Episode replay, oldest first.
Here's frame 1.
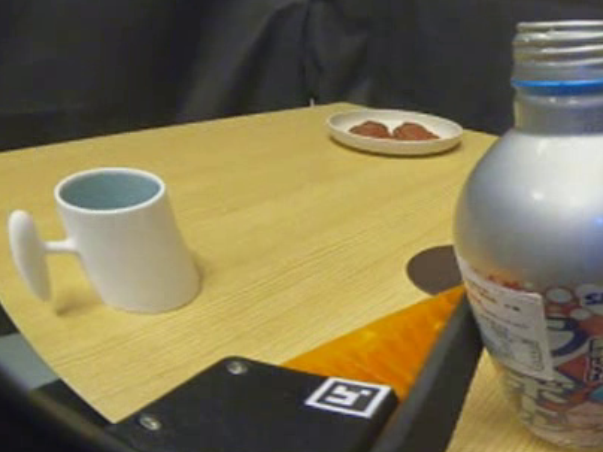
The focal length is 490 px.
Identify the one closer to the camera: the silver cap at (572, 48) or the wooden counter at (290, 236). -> The silver cap.
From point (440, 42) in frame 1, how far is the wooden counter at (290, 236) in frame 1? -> 714 millimetres.
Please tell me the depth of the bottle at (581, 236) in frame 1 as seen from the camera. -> 86 millimetres.
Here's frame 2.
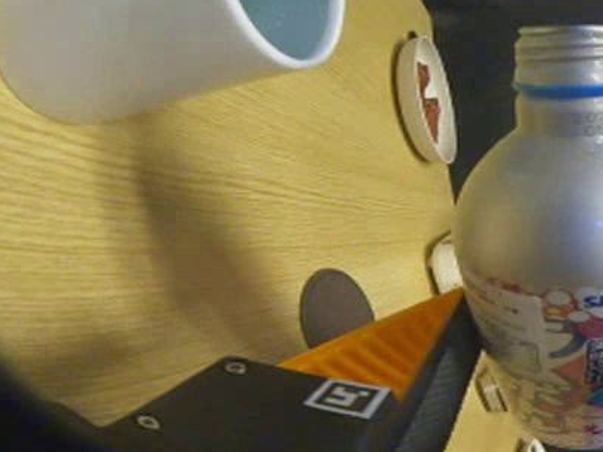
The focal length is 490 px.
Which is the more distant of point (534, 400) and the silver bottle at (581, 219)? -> Point (534, 400).
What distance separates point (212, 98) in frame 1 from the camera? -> 1039 millimetres.
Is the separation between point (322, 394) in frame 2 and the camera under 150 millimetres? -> Yes.
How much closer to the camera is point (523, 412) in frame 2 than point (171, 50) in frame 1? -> 802 millimetres.
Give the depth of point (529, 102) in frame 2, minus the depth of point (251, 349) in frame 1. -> -214 millimetres.
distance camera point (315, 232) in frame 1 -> 461 millimetres.
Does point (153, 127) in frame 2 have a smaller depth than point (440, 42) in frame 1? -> Yes.
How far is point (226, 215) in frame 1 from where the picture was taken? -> 505 millimetres.
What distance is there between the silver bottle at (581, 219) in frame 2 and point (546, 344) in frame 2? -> 39 millimetres.
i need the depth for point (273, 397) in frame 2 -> 96 millimetres.
